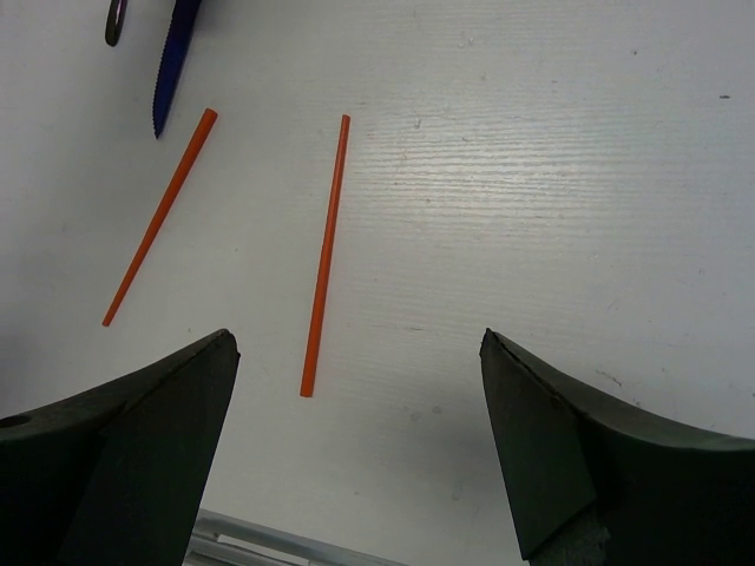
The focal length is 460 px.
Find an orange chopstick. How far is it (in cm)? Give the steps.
Location: (205, 124)
Edge pixels: (105, 325), (213, 109)
Span in the image = √((213 - 105)² + (325 - 109)²) = 241 px
True span ≈ 18.8 cm
Depth = focal length × true span / span in the image = 460 × 18.8 / 241 = 35.9 cm
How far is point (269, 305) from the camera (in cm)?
32.1
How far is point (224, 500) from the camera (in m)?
0.338
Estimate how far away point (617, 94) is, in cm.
25.4
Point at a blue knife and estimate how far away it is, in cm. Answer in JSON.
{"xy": [182, 26], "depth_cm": 32.9}
